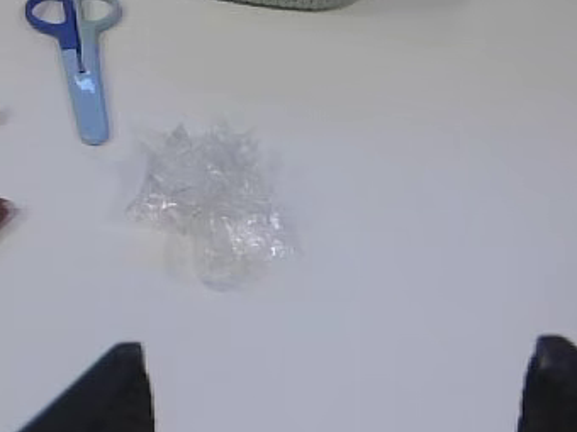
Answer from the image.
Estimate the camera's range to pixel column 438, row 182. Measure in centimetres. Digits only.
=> 44.3
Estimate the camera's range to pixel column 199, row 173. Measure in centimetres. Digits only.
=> 43.5
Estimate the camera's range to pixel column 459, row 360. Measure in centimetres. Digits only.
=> 38.0
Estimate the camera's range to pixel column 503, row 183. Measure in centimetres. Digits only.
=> 44.4
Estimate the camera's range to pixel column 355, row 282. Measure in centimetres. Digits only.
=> 40.3
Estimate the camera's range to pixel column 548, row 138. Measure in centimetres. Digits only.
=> 46.6
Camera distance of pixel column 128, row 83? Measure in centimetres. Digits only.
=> 47.6
